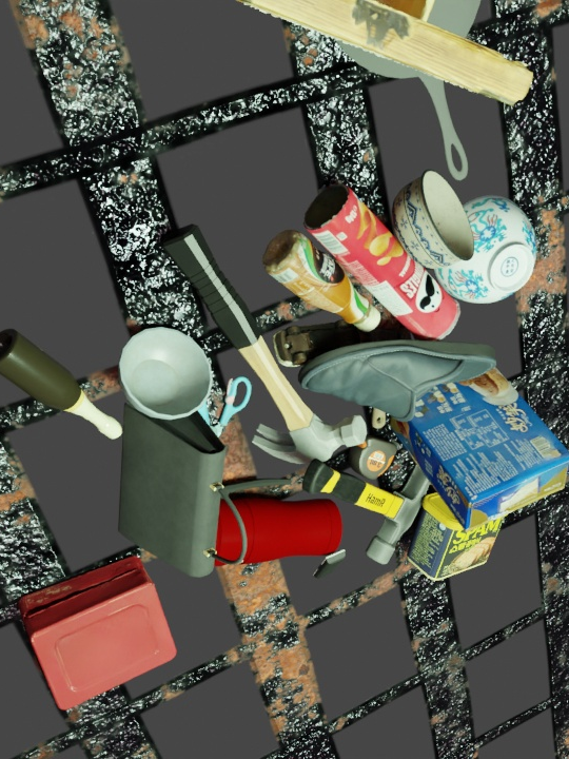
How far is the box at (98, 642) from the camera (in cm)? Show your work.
Edges: (35, 656), (162, 608)
Real size across the view ≈ 16.8 cm
Apparent size = sqrt((162 - 35)^2 + (656 - 608)^2) = 136 px
Focal length ≈ 970 px
Distance = focal length * real size / apparent size = 970 * 16.8 / 136 = 119.8 cm
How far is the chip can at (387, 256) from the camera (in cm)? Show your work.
Edges: (316, 196), (448, 335)
Real size across the view ≈ 22.9 cm
Apparent size = sqrt((448 - 316)^2 + (335 - 196)^2) = 192 px
Distance = focal length * real size / apparent size = 970 * 22.9 / 192 = 115.7 cm
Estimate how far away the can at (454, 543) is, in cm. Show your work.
Edges: (413, 526), (490, 555)
Real size across the view ≈ 12.0 cm
Apparent size = sqrt((490 - 413)^2 + (555 - 526)^2) = 82 px
Distance = focal length * real size / apparent size = 970 * 12.0 / 82 = 142.0 cm
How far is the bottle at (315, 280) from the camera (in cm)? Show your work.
Edges: (270, 241), (376, 327)
Real size across the view ≈ 16.1 cm
Apparent size = sqrt((376 - 270)^2 + (327 - 241)^2) = 136 px
Distance = focal length * real size / apparent size = 970 * 16.1 / 136 = 114.8 cm
